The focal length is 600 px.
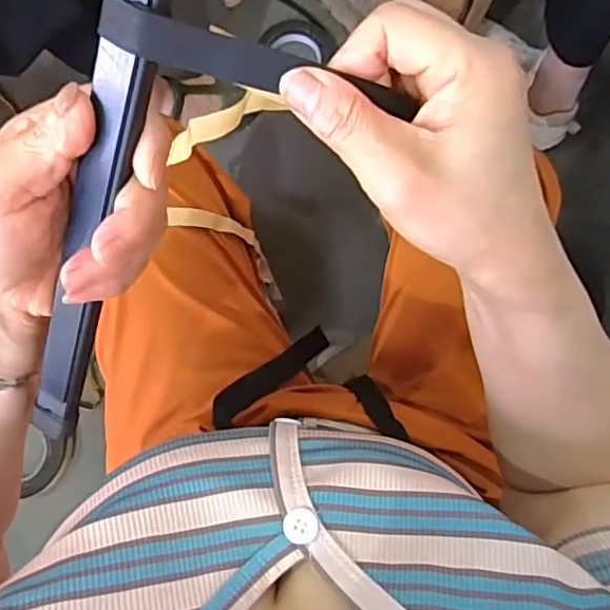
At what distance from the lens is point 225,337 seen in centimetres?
50.9

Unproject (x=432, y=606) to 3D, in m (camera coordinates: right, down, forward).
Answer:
(0.050, 0.118, 0.231)

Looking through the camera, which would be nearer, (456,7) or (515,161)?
(515,161)

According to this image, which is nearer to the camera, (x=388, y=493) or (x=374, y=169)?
(x=374, y=169)

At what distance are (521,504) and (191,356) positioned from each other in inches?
11.00

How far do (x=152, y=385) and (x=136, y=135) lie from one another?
0.303m

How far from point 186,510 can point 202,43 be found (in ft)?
0.622

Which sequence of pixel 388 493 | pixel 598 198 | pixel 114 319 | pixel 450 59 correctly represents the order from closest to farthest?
pixel 450 59
pixel 388 493
pixel 114 319
pixel 598 198

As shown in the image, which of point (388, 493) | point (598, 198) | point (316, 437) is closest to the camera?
point (388, 493)

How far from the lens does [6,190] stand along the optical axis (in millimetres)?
221

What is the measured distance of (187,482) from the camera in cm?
27.1

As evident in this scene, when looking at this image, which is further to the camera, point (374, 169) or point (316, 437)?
point (316, 437)

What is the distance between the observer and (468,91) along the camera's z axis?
0.207 meters

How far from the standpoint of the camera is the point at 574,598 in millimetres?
226

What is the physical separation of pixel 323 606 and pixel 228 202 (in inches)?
15.93

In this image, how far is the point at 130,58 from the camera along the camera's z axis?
0.211 meters

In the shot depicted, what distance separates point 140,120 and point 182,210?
0.283m

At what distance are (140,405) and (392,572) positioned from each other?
12.15 inches

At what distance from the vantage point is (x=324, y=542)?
0.254 m

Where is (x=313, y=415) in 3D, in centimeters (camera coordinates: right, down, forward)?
(0.6, 8.1, 44.0)

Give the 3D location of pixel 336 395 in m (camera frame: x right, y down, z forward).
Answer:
(0.025, 0.074, 0.489)

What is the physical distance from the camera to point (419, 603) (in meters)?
0.232

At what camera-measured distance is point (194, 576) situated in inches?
9.84
